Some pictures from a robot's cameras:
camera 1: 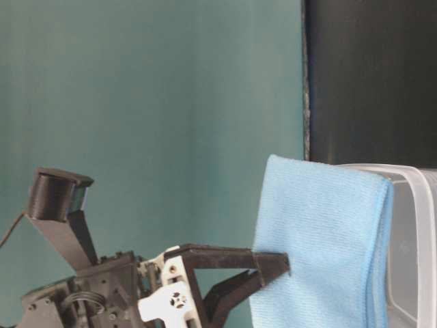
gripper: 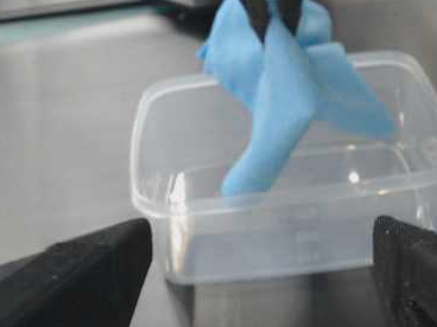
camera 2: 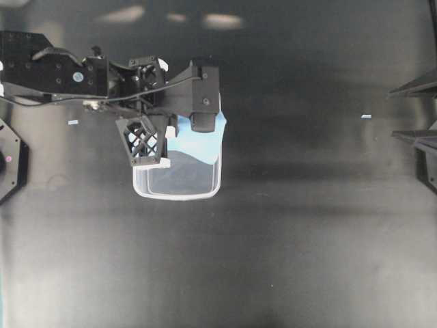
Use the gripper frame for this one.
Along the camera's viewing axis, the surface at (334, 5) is 0.818 m out.
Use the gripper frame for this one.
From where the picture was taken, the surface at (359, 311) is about 0.501 m away.
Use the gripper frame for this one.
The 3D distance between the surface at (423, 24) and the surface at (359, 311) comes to 0.378 m.
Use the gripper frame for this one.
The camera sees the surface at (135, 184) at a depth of 0.515 m.
